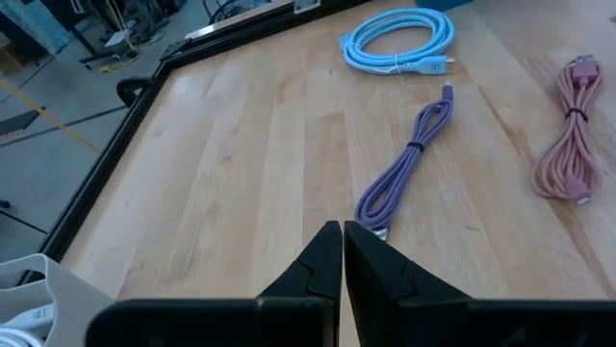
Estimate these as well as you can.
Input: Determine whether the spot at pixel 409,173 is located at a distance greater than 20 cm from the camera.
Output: Yes
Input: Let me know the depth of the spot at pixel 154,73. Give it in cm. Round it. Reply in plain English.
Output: In this image, the depth of the spot at pixel 154,73 is roughly 61 cm.
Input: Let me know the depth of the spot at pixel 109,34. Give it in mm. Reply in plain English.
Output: The spot at pixel 109,34 has a depth from the camera of 4065 mm.
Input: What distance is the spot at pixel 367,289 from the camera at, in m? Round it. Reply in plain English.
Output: The distance between the lens and the spot at pixel 367,289 is 0.08 m.
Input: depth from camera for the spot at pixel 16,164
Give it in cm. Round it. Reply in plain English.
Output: The spot at pixel 16,164 sits 289 cm from the camera.
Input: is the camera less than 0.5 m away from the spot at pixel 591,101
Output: Yes
